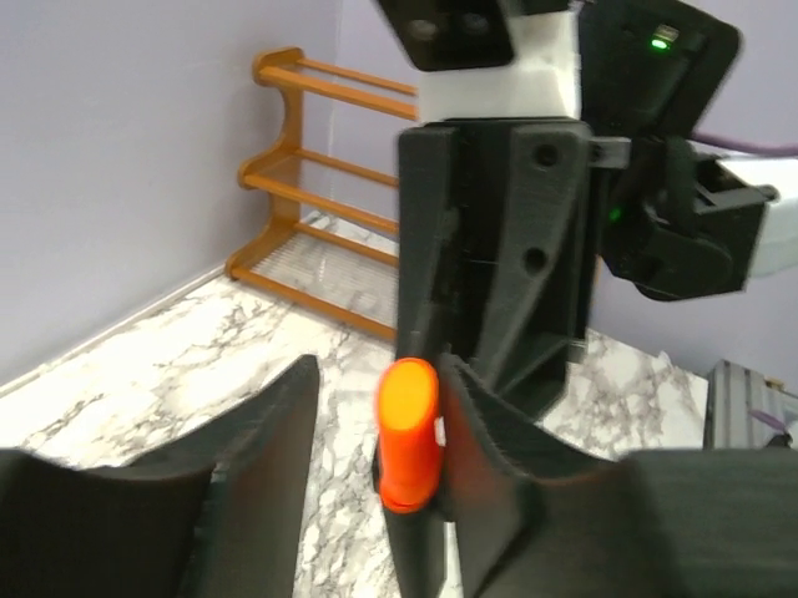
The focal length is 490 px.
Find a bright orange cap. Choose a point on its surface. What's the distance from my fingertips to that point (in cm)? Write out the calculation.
Where the fingertips would meet: pixel (380, 367), depth: about 14.9 cm
Bright orange cap: pixel (412, 455), depth: about 12.8 cm
Forward = object depth - fingertip depth = 12.8 - 14.9 = -2.1 cm
Right of the fingertips: about 0.9 cm
Down from the fingertips: about 2.1 cm
Distance = sqrt(forward^2 + right^2 + down^2) = sqrt((-2.1)^2 + 0.9^2 + 2.1^2) = 3.1 cm
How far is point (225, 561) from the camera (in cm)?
7.2
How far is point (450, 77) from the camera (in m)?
0.180
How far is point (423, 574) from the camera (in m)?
0.161
